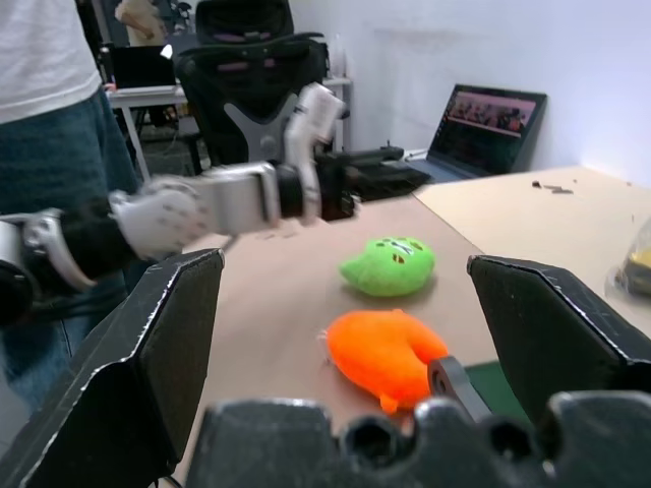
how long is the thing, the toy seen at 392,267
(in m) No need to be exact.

0.10 m

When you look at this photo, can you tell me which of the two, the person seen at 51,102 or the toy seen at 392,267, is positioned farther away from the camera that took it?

the person

